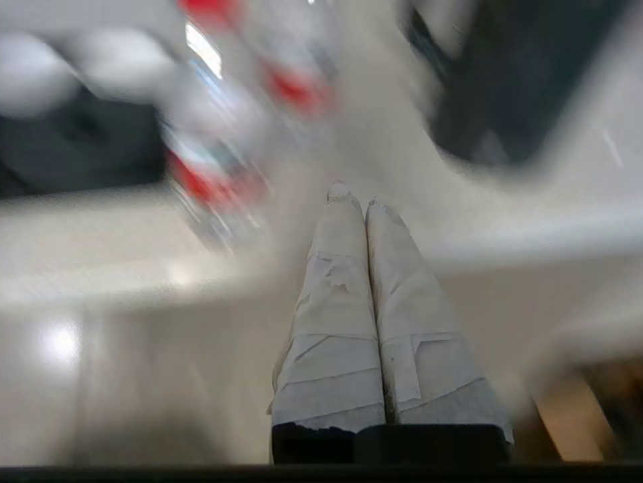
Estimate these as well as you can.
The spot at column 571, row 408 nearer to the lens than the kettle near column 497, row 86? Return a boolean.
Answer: false
